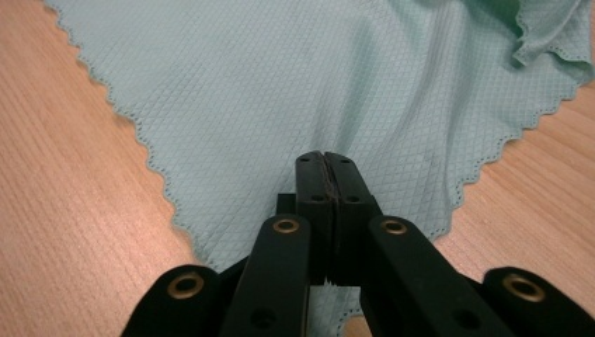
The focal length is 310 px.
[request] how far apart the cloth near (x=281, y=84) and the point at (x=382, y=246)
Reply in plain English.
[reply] Roughly 0.091 m in a straight line.
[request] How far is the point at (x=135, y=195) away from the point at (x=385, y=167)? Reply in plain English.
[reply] They're about 0.095 m apart.
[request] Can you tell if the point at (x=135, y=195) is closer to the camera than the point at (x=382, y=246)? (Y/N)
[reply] N.
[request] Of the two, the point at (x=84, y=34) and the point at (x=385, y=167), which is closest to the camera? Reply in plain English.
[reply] Going with the point at (x=385, y=167).
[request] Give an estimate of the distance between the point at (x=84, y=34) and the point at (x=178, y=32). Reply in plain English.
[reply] My estimate is 0.044 m.
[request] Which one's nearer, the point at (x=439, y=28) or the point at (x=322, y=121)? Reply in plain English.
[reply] The point at (x=322, y=121).
